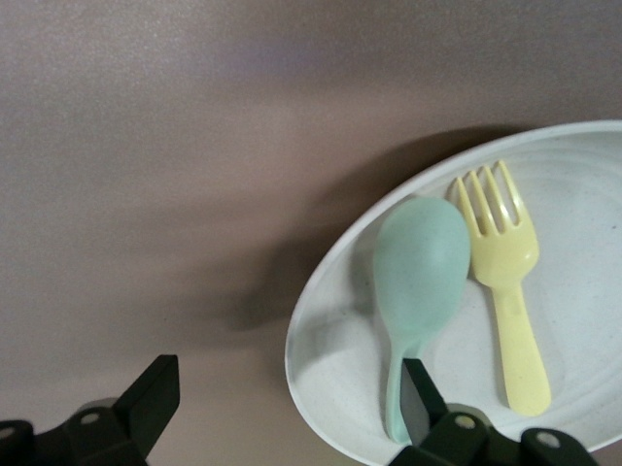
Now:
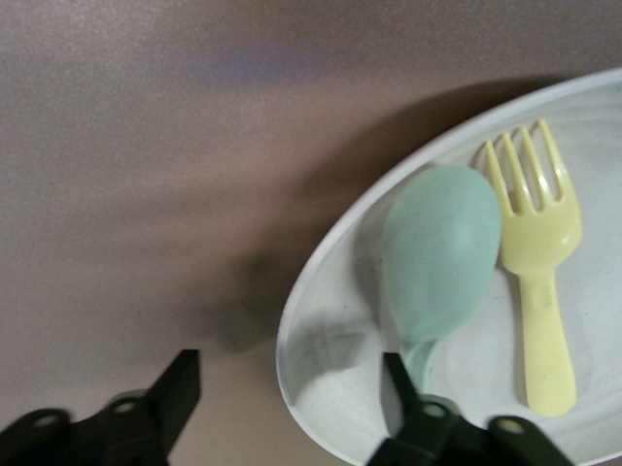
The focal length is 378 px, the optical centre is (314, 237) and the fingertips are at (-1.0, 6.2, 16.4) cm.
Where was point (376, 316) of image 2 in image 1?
[371, 323]
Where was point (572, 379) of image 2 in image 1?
[546, 381]
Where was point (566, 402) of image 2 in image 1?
[542, 403]
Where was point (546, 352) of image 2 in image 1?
[520, 356]
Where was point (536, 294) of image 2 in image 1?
[507, 303]
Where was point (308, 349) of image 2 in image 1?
[311, 349]
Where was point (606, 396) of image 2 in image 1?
[579, 398]
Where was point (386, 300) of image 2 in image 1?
[378, 307]
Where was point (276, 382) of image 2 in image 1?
[284, 379]
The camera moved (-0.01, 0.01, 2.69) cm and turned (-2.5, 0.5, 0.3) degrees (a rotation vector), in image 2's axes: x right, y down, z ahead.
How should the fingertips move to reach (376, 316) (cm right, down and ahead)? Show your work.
In image 1: (371, 323)
Lens distortion: small
Corrected for the turn = (371, 323) rotated by (2.5, -0.5, -0.3) degrees = (368, 305)
Parallax in y = 305 - 316 = -11 px
Pixels from centre = 305 - 237 = 68 px
Depth = (focal length * move down - pixels from centre * move ahead) / parallax = (378 * 0.01 - 68 * 2.69) / (-11) = (3.78 - 182.92) / (-11) = -179.14 / (-11) = 16.3 cm
Right of the camera = (x - centre x) * depth / focal length = (376 - 314) * 16.3 / 378 = 2.7 cm
Down from the camera = (y - centre y) * depth / focal length = (316 - 237) * 16.3 / 378 = 3.4 cm
From the fingertips = (right, down, depth) - fingertips = (2.7, 3.4, 16.3) - (-1.0, 6.2, 16.4) = (3.7, -2.8, -0.1) cm
Between the fingers? no
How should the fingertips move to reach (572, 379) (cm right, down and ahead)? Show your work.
In image 1: (546, 381)
Lens distortion: small
Corrected for the turn = (546, 381) rotated by (2.5, -0.5, -0.3) degrees = (539, 361)
Parallax in x = 539 - 572 = -33 px
Pixels from centre = 539 - 314 = 225 px
Depth = (focal length * move right - pixels from centre * move ahead) / parallax = (378 * (-0.01) - 225 * 2.69) / (-33) = (-3.78 - 605.25) / (-33) = -609.03 / (-33) = 18.5 cm
Right of the camera: about 12.8 cm
Down from the camera: about 7.0 cm
From the fingertips = (right, down, depth) - fingertips = (12.8, 7.0, 18.5) - (-1.0, 6.2, 16.4) = (13.8, 0.8, 2.1) cm
Between the fingers? no
